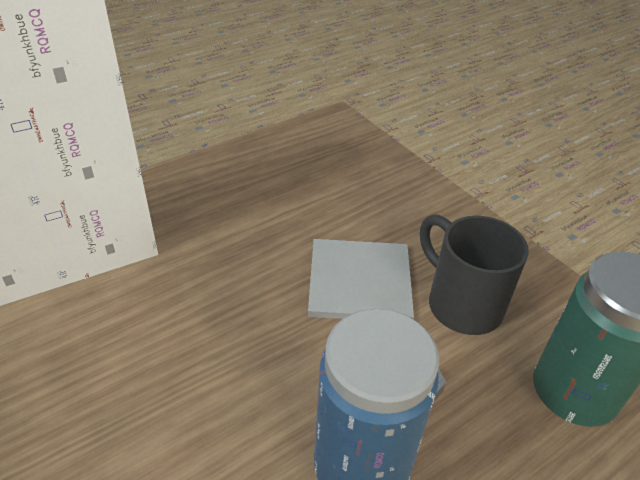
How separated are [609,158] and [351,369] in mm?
1738

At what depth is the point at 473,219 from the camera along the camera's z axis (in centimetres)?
51.4

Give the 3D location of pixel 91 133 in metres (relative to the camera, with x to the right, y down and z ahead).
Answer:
(-0.180, -0.084, 0.464)

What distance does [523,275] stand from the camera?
0.58 m

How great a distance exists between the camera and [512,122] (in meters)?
1.93

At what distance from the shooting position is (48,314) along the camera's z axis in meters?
0.52

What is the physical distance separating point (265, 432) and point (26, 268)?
255mm

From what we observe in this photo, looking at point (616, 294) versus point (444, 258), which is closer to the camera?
point (616, 294)

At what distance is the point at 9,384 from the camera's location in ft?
1.53

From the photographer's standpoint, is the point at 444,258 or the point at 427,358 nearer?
the point at 427,358

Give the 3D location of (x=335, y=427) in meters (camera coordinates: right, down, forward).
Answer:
(0.009, 0.109, 0.344)

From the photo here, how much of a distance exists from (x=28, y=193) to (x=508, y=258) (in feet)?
1.33

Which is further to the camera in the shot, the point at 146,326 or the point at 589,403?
the point at 146,326

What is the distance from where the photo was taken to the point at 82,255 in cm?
53.3

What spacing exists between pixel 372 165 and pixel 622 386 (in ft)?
1.23

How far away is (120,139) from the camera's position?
0.48 meters

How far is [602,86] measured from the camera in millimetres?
2130
